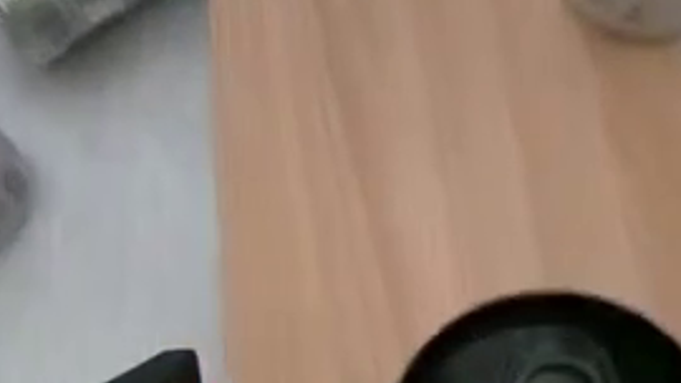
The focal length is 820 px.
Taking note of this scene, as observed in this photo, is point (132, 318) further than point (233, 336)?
Yes

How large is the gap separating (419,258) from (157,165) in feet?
0.469

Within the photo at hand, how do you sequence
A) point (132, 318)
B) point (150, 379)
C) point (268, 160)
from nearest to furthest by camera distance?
point (150, 379) → point (268, 160) → point (132, 318)

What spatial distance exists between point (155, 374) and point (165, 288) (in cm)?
26.4

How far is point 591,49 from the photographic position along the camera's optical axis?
32.5 centimetres

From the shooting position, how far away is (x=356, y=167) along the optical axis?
319 millimetres

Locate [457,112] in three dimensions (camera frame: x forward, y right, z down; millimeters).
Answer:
(323, 47, -31)

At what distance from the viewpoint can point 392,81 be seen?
0.332 metres

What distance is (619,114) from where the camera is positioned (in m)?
0.313

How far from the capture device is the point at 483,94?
32.4 centimetres

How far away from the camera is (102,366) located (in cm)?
34.5

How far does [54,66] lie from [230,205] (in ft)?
0.486

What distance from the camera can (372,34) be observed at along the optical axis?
1.121 feet

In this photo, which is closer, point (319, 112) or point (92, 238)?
point (319, 112)

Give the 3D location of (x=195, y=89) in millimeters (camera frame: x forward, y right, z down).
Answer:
(396, -67, -47)

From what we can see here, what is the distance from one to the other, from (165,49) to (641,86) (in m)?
0.223

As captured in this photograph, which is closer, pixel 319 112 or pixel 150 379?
pixel 150 379

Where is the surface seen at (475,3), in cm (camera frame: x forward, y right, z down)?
(34.0, 5.6, -7.7)

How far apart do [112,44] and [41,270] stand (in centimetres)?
11.7

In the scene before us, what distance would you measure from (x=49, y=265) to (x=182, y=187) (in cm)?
6.8

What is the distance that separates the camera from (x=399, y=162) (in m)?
0.317

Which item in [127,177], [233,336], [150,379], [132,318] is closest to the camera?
[150,379]

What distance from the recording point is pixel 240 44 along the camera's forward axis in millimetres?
348
